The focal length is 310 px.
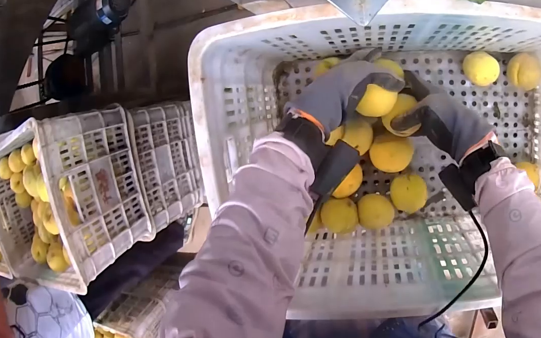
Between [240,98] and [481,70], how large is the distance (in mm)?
388

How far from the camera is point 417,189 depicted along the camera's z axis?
0.487m

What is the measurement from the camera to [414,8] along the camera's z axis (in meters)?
0.251

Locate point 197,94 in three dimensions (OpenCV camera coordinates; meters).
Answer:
(-0.086, -0.084, 0.343)

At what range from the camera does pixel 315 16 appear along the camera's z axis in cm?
28.6

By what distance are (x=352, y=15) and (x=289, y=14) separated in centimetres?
10.4

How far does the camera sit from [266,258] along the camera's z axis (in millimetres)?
274

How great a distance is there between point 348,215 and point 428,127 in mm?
211

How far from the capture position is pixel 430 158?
1.720 feet

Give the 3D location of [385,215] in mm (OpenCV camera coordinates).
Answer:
(202, 82, 522)

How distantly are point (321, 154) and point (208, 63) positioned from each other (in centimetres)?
17.2

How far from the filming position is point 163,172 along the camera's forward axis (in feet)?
2.855

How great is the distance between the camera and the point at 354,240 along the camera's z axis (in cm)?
51.8

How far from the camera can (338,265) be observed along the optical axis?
45.3 centimetres

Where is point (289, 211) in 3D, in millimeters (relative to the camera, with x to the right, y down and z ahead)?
(19, 42, 308)

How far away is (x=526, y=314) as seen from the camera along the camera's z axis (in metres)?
0.188

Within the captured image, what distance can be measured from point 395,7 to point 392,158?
28.3cm
